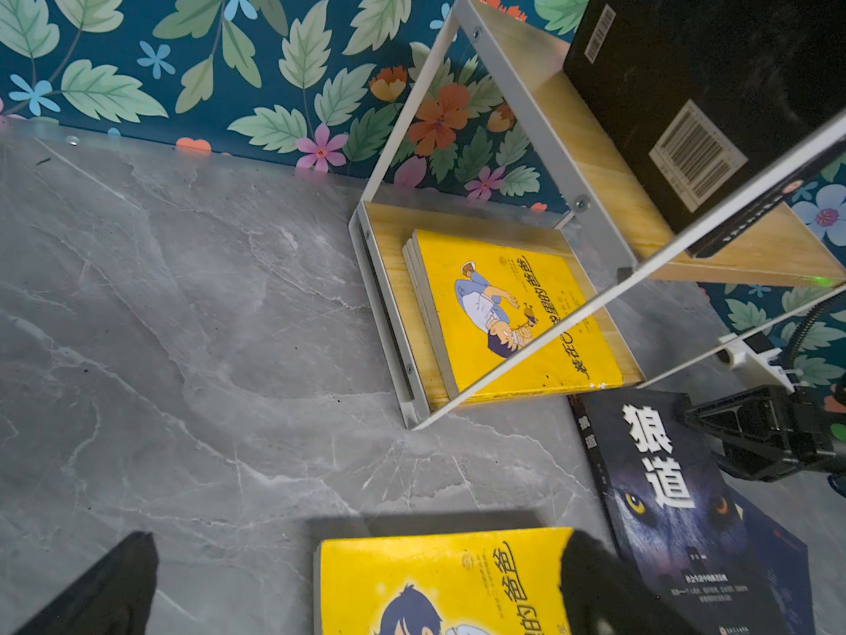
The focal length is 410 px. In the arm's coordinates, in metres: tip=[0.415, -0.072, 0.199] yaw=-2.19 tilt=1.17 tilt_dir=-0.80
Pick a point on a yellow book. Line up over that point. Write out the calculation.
Yellow book: at (439, 611)
Where the gripper would land: (229, 624)
Error right in the image: about 0.124 m
Error up in the image: about 0.006 m
Image right, in the arm's axes = (cos(yaw), sin(yaw)) = (cos(-2.19), sin(-2.19)) = (-0.580, -0.814)
Image up, in the arm's axes = (-sin(yaw), cos(yaw)) = (0.814, -0.580)
Move = error right * image right + error up * image up = 0.124 * (-0.580, -0.814) + 0.006 * (0.814, -0.580) = (-0.067, -0.104) m
Goal = tip + move = (0.415, -0.072) + (-0.067, -0.104) = (0.348, -0.176) m
Distance to move = sqrt((-0.067)^2 + (-0.104)^2) = 0.124 m
Lined up before the move (within 0.02 m)? 0.124 >= 0.02, so no
